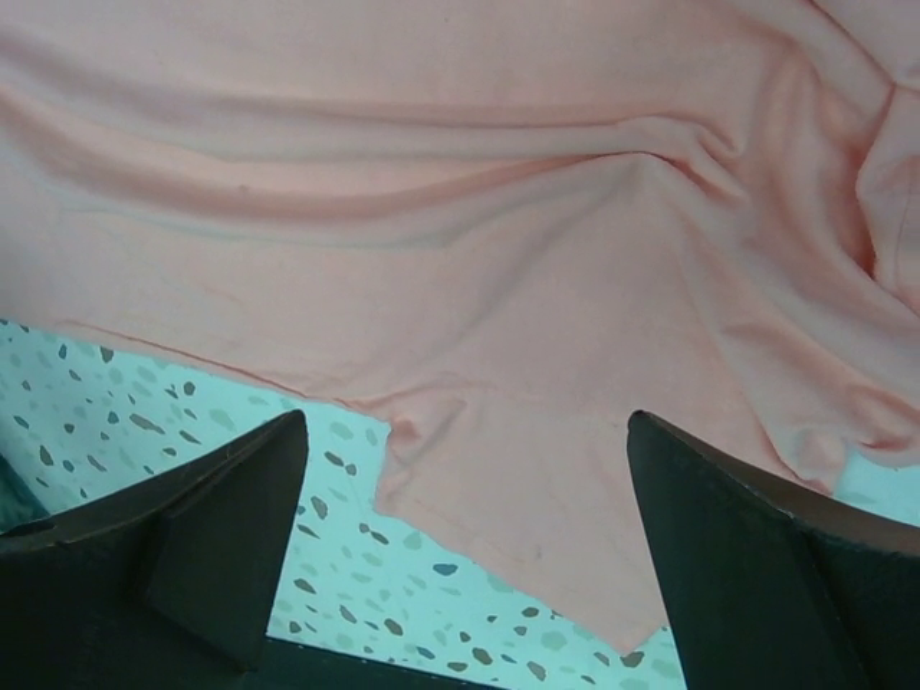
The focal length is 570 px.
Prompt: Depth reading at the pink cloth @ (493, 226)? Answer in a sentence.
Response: Seen from the camera, the pink cloth @ (493, 226) lies at a depth of 0.240m.

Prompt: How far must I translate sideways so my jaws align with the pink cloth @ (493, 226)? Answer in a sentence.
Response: To line the gripper up with the pink cloth @ (493, 226), it needs to move 0.011m right.

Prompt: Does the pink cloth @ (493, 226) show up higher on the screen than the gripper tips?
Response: Yes.

